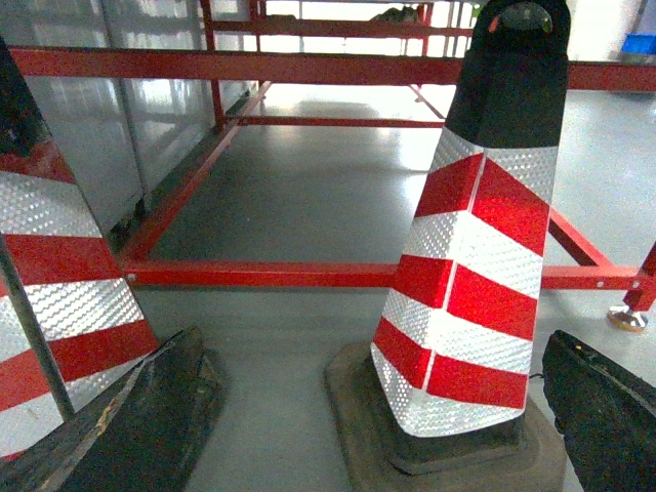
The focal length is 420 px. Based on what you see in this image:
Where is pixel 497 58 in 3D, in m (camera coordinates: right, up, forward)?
(0.164, 0.204, 0.424)

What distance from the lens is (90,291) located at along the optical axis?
529 millimetres

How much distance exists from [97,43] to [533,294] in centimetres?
110.1

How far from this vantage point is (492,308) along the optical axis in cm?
52.8

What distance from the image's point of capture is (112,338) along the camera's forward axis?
56.2cm

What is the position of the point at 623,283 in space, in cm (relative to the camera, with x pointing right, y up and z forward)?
(63.3, -6.0, 91.5)

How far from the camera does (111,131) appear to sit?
1.076 meters

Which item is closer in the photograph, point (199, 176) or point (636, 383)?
point (636, 383)

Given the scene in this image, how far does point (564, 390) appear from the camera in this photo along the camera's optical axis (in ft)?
0.295

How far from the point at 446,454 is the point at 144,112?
4.060 feet

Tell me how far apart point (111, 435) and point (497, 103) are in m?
0.455

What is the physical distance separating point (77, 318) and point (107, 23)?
87.2 centimetres

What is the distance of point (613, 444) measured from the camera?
7.7 centimetres

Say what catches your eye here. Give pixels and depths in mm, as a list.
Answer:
- red-and-white traffic cone [467,276]: 501 mm

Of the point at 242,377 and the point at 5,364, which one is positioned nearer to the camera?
the point at 5,364

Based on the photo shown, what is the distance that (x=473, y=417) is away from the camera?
1.975 feet

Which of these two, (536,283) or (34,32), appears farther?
(34,32)

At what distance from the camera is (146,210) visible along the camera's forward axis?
132.5cm
